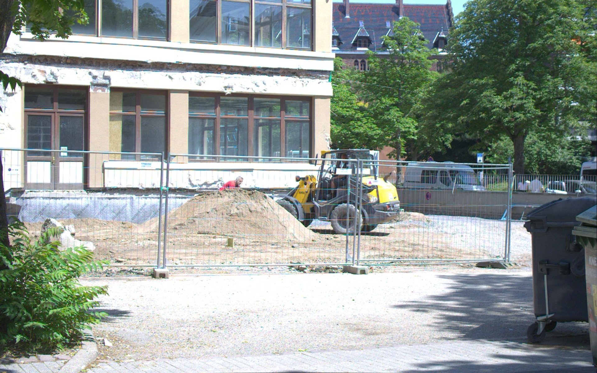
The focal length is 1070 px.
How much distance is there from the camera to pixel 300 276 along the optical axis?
18.0 m

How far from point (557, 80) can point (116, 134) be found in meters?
21.9

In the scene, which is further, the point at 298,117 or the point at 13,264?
the point at 298,117

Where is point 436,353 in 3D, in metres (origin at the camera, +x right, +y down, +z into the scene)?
(1.31, 1.59, 9.97)

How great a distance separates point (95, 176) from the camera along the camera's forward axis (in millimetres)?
36491

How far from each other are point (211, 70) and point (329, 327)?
27.4 meters

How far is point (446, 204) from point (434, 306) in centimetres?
3613

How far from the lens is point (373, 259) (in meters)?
21.8

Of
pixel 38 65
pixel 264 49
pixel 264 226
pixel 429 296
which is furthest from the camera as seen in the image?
pixel 264 49

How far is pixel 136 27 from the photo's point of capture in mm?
43010

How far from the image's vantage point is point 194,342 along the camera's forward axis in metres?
10.4

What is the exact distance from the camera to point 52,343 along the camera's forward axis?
875cm

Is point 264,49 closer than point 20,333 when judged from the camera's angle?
No

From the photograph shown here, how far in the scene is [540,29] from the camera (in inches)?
1919

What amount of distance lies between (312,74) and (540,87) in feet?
42.2

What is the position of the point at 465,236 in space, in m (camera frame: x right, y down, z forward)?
(4.97, 1.57, 31.33)

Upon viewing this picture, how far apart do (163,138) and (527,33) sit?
61.0 feet

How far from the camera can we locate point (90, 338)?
30.9 feet

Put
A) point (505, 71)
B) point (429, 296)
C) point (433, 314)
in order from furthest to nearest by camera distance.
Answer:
point (505, 71)
point (429, 296)
point (433, 314)

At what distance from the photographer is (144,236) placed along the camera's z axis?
2706 centimetres

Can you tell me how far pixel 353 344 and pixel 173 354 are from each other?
1.89m

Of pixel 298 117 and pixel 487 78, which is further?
pixel 487 78

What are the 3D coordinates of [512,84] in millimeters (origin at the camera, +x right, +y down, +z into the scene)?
(9953, -4505, 49119)
